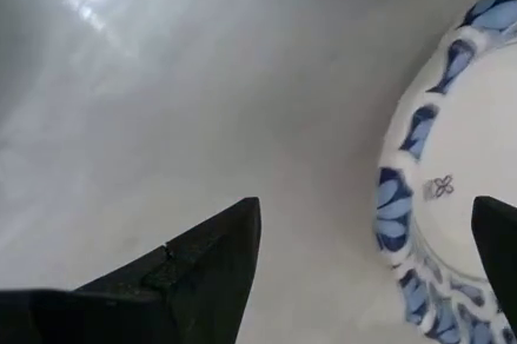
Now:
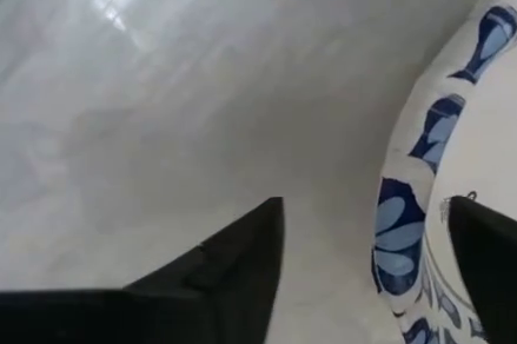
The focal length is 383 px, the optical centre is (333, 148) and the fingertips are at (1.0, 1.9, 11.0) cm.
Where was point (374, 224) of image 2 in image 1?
[375, 200]
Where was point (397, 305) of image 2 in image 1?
[394, 259]
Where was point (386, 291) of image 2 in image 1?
[386, 249]
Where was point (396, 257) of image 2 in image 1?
[392, 224]
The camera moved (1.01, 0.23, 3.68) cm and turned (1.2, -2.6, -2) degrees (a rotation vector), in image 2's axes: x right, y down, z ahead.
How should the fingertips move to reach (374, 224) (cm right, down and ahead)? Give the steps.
Match in image 1: (375, 200)
Lens distortion: small
With the camera's turn undone = (375, 200) rotated by (-1.2, 2.6, 2) degrees = (391, 210)
Parallax in x = 391 - 374 = 17 px
Pixels from centre = 391 - 333 = 58 px
Depth = (focal length × move right - pixels from centre × move ahead) / parallax = (383 × 1.01 - 58 × 3.68) / 17 = (386.83 - 213.44) / 17 = 173.39 / 17 = 10.2 cm
Right of the camera = (x - centre x) × depth / focal length = (374 - 333) × 10.2 / 383 = 1.1 cm
Down from the camera = (y - centre y) × depth / focal length = (224 - 148) × 10.2 / 383 = 2.0 cm
Offset = (right, down, depth) - fingertips = (1.1, 2.0, 10.2) - (1.0, 1.9, 11.0) = (0.1, 0.1, -0.8) cm
Is that point where the fingertips would close? yes
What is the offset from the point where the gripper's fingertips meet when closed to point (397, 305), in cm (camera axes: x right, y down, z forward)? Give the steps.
Match in image 1: (394, 259)
Lens distortion: small
With the camera's turn undone = (394, 259) rotated by (-1.2, 2.6, 2) degrees = (408, 271)
Parallax in y = 271 - 305 = -34 px
Pixels from centre = 271 - 148 = 123 px
Depth = (focal length × move down - pixels from centre × move ahead) / parallax = (383 × 0.23 - 123 × 3.68) / (-34) = (88.09 - 452.64) / (-34) = -364.55 / (-34) = 10.7 cm
Right of the camera = (x - centre x) × depth / focal length = (397 - 333) × 10.7 / 383 = 1.8 cm
Down from the camera = (y - centre y) × depth / focal length = (305 - 148) × 10.7 / 383 = 4.4 cm
Offset = (right, down, depth) - fingertips = (1.8, 4.4, 10.7) - (1.0, 1.9, 11.0) = (0.8, 2.5, -0.3) cm
Is that point where the fingertips would close? no
